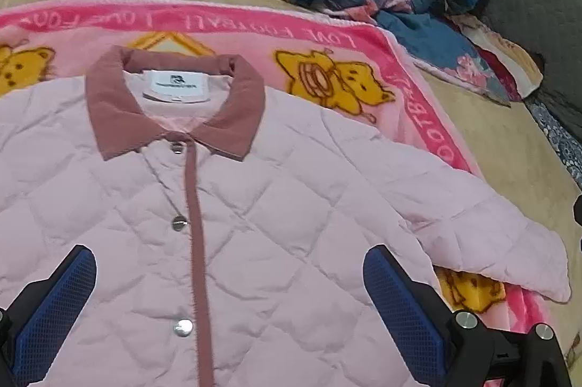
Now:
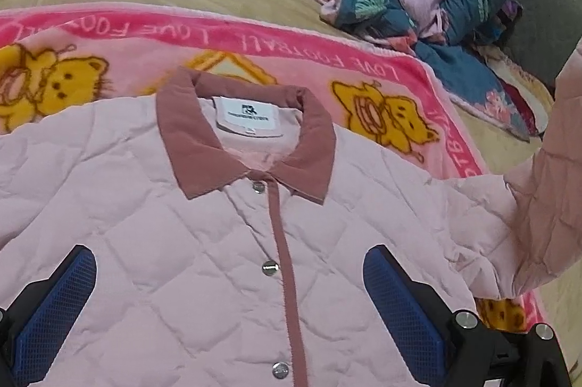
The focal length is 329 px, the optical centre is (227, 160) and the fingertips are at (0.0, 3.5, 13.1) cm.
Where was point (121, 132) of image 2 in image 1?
[52, 107]
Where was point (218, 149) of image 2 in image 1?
[138, 114]
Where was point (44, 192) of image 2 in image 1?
out of view
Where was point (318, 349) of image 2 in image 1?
[227, 307]
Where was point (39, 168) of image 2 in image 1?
out of view
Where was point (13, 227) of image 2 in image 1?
out of view
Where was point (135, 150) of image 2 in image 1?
[63, 121]
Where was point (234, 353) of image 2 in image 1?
[133, 305]
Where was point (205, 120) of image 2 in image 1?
[127, 89]
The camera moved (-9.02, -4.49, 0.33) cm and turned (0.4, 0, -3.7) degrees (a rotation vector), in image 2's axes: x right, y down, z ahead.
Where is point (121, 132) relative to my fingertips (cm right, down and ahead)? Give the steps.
In image 1: (52, 107)
Lens distortion: too large to triangulate
Depth by eye ≈ 35.3 cm
Right of the camera ≈ -11.8 cm
Down from the camera ≈ -3.1 cm
Offset = (right, down, depth) − fingertips = (-11.8, -3.1, 35.3) − (0.0, 3.5, 13.1) = (-11.8, -6.6, 22.2) cm
Between the fingers? no
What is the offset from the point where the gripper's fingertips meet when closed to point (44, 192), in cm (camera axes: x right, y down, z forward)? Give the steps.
In image 1: out of view, so can't triangulate
Depth by eye ≈ 28.5 cm
Right of the camera ≈ -17.9 cm
Down from the camera ≈ 3.2 cm
Offset = (right, down, depth) − fingertips = (-17.9, 3.2, 28.5) − (0.0, 3.5, 13.1) = (-17.9, -0.3, 15.4) cm
Between the fingers? no
